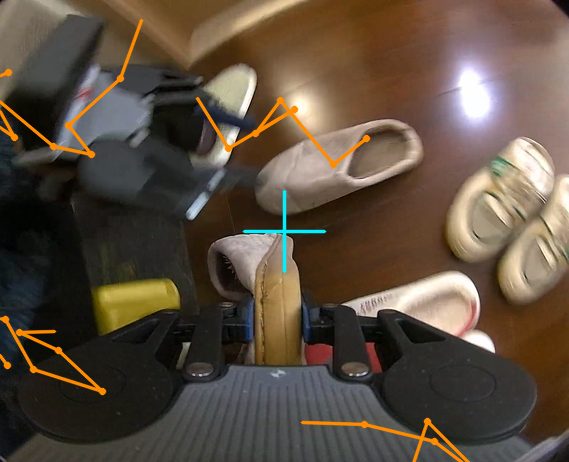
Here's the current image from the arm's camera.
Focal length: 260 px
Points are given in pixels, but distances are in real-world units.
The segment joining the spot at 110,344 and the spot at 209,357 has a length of 30 mm.
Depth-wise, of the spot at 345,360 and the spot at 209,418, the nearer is the spot at 209,418.
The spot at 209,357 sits 63 mm from the camera.
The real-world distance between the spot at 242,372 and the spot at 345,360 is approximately 27 mm.
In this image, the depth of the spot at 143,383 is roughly 49 mm.
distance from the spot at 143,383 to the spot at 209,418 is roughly 19 mm
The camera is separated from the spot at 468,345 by 58 mm.
